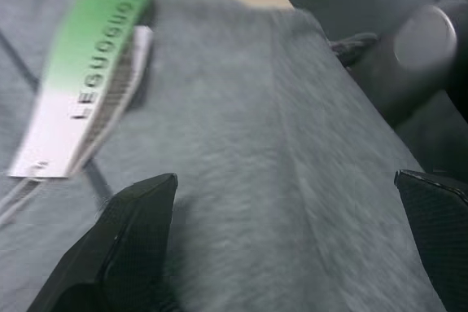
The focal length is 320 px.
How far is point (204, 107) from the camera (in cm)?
13.4
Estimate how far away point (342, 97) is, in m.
0.148
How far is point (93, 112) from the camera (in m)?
0.124
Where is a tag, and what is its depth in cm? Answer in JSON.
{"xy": [94, 71], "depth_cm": 13.3}
